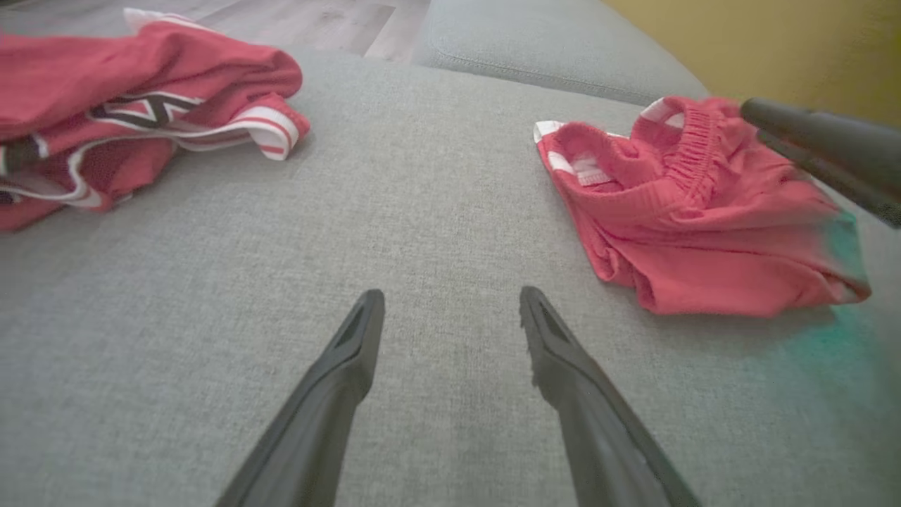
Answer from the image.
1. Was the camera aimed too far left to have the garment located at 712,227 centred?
Yes
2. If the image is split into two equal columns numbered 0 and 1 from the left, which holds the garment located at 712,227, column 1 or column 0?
Column 1
